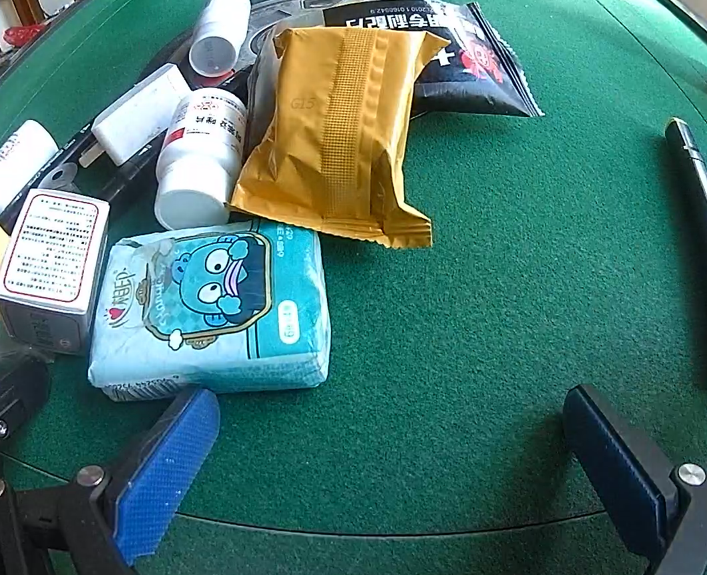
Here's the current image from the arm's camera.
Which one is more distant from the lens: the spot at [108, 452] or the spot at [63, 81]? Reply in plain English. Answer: The spot at [63, 81] is deeper.
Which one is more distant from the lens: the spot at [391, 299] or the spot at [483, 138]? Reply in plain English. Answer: The spot at [483, 138] is deeper.
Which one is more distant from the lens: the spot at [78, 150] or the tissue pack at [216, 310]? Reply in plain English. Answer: The spot at [78, 150] is deeper.
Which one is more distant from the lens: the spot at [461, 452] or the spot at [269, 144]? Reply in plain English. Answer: The spot at [269, 144] is deeper.
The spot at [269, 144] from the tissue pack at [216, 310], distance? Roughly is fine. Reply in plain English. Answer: Straight line: 6 centimetres.
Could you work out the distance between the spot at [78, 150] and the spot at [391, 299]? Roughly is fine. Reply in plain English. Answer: approx 18 centimetres
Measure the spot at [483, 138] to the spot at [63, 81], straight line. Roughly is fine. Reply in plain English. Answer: ~35 centimetres
